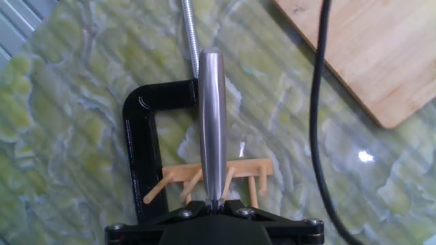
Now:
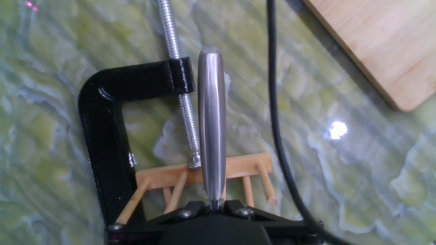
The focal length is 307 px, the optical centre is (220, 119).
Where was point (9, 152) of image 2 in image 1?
[66, 146]
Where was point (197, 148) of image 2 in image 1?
hidden
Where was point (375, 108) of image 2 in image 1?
[362, 125]
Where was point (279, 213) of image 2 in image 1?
[279, 212]
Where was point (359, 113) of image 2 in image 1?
[349, 129]
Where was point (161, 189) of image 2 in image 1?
[182, 182]
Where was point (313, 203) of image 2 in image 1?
[308, 204]
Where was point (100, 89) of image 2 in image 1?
[140, 100]
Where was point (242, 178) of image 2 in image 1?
[247, 178]
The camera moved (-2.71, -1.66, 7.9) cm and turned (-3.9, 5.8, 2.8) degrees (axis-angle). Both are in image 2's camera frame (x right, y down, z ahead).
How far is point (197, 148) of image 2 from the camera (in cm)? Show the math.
Match in image 1: hidden, so can't triangulate
Depth ≈ 33.8 cm
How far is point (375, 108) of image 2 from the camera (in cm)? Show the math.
Match in image 1: (362, 125)
Lens distortion: small
Corrected for the turn = (362, 125) rotated by (3.9, -5.8, -2.8) degrees = (326, 98)
Shift in x = 326 - 375 = -49 px
Pixels from centre = 326 - 220 = 106 px
Depth = (focal length * move right - pixels from centre * move ahead) / shift = (307 * (-2.71) - 106 * 7.9) / (-49) = (-831.97 - 837.4) / (-49) = -1669.37 / (-49) = 34.1 cm
